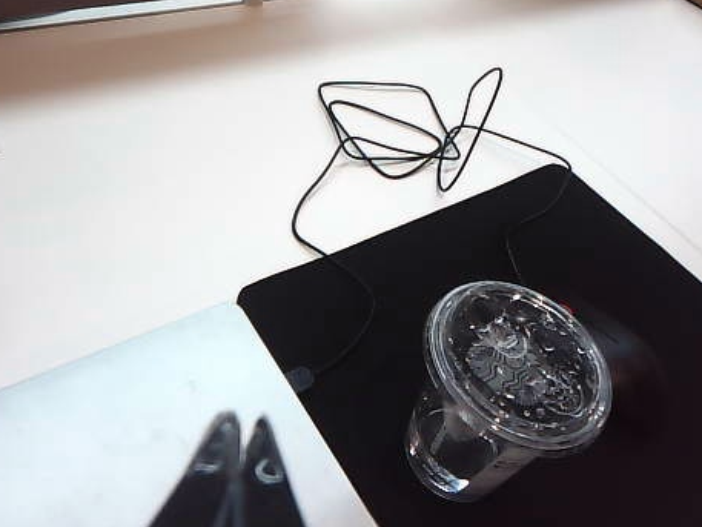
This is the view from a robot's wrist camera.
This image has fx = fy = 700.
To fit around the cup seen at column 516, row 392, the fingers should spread 11.0 cm.
